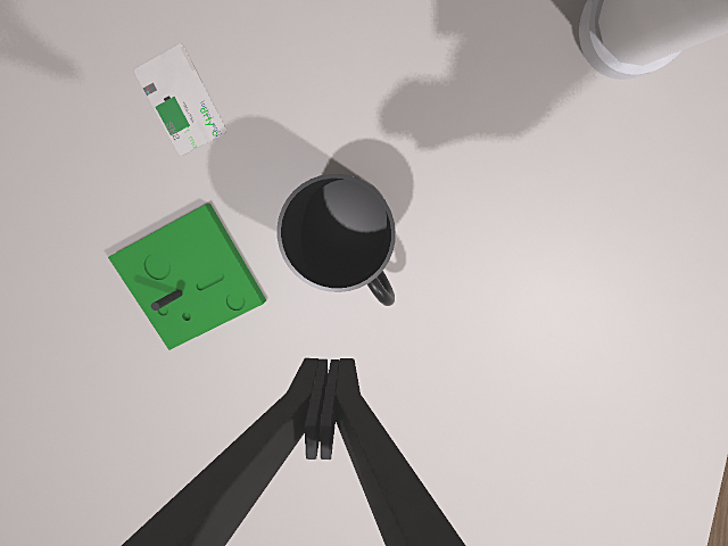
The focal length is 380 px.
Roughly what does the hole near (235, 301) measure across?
~2.0 cm.

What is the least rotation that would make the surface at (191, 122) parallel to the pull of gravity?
~90 deg.

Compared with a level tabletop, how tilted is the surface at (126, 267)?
~0 deg.

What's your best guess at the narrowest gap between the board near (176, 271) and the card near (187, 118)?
~5.2 cm.

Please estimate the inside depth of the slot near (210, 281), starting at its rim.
~0.4 cm.

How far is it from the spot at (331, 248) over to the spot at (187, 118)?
~18.6 cm.

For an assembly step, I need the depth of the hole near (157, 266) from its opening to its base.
~0.3 cm.

